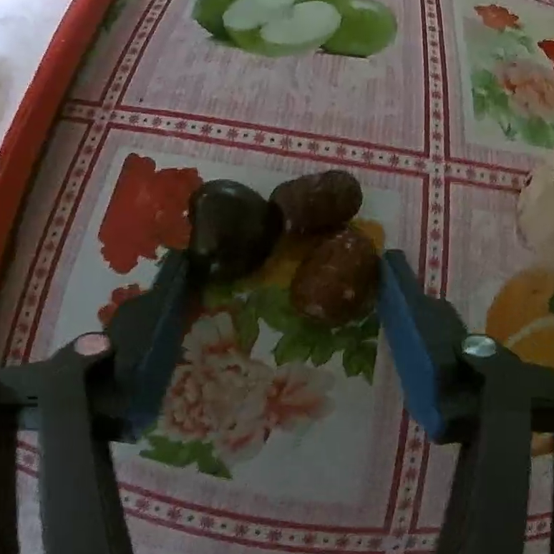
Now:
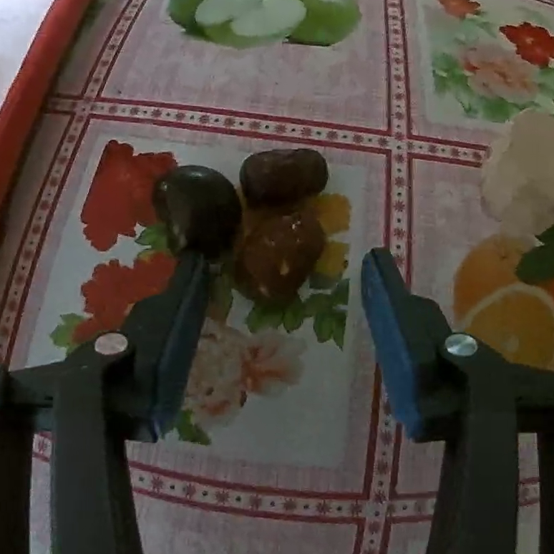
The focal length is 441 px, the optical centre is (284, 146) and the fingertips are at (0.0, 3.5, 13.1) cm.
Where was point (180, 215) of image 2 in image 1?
[206, 235]
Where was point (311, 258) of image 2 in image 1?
[345, 291]
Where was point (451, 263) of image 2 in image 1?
[485, 297]
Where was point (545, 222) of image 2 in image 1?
out of view
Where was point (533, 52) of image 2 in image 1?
out of view
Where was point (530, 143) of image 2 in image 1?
out of view
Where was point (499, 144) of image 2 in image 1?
[540, 173]
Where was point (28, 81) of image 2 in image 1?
[43, 85]
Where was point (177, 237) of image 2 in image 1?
[205, 260]
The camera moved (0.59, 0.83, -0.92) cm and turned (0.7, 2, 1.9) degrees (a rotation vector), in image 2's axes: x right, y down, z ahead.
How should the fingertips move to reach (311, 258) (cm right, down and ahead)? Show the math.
In image 1: (345, 291)
Lens distortion: too large to triangulate
Depth: about 12.1 cm
Right of the camera = (x - centre x) * depth / focal length = (311 - 284) * 12.1 / 441 = 0.7 cm
Down from the camera = (y - centre y) * depth / focal length = (258 - 146) * 12.1 / 441 = 3.1 cm
Offset = (right, down, depth) - fingertips = (0.7, 3.1, 12.1) - (0.0, 3.5, 13.1) = (0.7, -0.4, -1.0) cm
Would the fingertips close on that exact spot? yes
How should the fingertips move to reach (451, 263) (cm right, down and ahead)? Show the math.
In image 1: (485, 297)
Lens distortion: too large to triangulate
Depth: about 13.3 cm
Right of the camera: about 5.5 cm
Down from the camera: about 3.8 cm
Offset = (right, down, depth) - fingertips = (5.5, 3.8, 13.3) - (0.0, 3.5, 13.1) = (5.5, 0.3, 0.2) cm
Would the fingertips close on that exact spot? no
